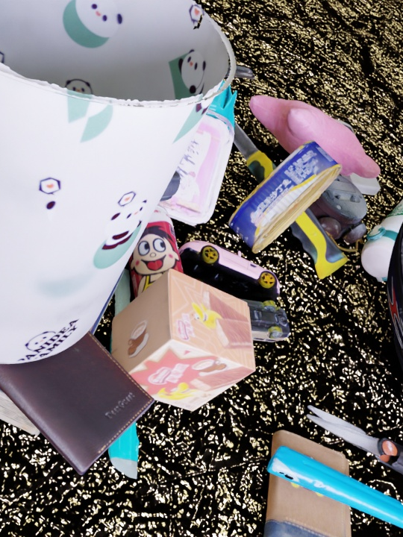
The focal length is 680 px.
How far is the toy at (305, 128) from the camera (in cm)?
96.6
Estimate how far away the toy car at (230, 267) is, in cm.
75.5
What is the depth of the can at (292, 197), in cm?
82.7
